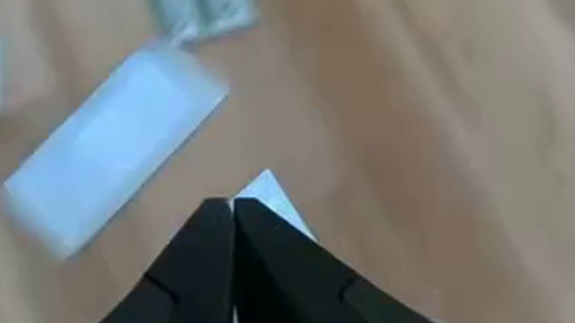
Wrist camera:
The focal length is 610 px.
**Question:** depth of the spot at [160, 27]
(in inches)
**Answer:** 9.3 in

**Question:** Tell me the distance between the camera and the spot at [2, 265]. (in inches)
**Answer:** 8.9 in

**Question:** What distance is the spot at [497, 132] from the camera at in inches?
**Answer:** 9.2 in

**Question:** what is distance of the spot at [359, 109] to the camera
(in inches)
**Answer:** 9.2 in

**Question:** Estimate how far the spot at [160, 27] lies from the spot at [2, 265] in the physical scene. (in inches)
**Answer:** 4.5 in

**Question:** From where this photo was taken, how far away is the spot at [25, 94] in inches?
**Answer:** 9.2 in

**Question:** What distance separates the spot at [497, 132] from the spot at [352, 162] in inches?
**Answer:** 2.0 in

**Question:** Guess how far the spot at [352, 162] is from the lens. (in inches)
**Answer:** 9.1 in

